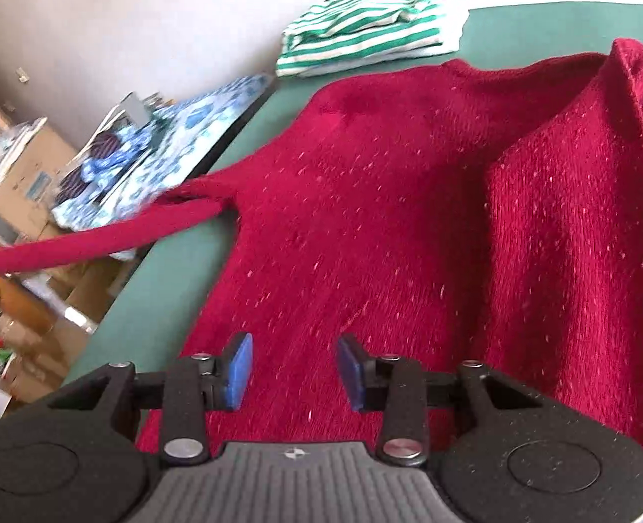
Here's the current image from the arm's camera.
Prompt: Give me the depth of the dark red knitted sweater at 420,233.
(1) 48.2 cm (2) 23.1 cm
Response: (2)

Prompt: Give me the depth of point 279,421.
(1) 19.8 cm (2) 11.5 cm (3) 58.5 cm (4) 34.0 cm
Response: (1)

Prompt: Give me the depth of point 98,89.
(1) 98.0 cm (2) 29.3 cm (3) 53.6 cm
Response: (1)

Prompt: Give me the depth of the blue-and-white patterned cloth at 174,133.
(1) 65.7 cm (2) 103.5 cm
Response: (1)

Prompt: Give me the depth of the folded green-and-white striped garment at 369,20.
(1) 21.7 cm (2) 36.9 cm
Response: (2)

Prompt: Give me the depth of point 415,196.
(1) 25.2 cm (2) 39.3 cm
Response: (1)

